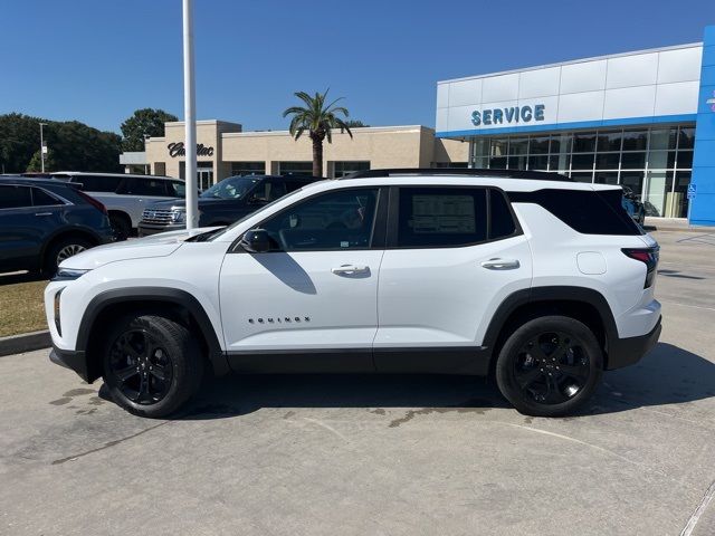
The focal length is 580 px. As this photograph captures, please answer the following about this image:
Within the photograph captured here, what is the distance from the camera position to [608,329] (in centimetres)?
431

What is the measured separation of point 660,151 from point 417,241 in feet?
101

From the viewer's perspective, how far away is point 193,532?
2.94 metres

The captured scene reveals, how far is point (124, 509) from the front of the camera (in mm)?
3135

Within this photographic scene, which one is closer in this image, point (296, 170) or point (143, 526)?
point (143, 526)

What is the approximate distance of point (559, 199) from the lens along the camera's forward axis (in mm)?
4453

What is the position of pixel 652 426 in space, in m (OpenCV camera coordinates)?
(2.17, 1.16, 4.29)

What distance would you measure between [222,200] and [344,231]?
7431 millimetres

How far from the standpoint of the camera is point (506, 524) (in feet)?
9.93

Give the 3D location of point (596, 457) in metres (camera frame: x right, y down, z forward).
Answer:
(1.54, 1.22, 3.78)

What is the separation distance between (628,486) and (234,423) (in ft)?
8.60

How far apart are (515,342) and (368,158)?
41.9 m

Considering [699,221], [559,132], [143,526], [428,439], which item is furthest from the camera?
[559,132]

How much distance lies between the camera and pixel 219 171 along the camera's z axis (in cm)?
5253

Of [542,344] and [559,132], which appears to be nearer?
[542,344]

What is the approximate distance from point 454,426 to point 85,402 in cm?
291

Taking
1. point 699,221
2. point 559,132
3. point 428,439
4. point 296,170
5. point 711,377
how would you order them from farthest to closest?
1. point 296,170
2. point 559,132
3. point 699,221
4. point 711,377
5. point 428,439

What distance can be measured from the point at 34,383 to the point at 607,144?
32.6 meters

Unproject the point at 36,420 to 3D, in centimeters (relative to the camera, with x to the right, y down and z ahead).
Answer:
(-237, 113, 432)

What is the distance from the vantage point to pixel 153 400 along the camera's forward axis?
4332 mm

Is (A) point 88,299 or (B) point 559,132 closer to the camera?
(A) point 88,299

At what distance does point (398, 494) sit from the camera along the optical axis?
10.8ft

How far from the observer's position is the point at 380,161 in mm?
44562
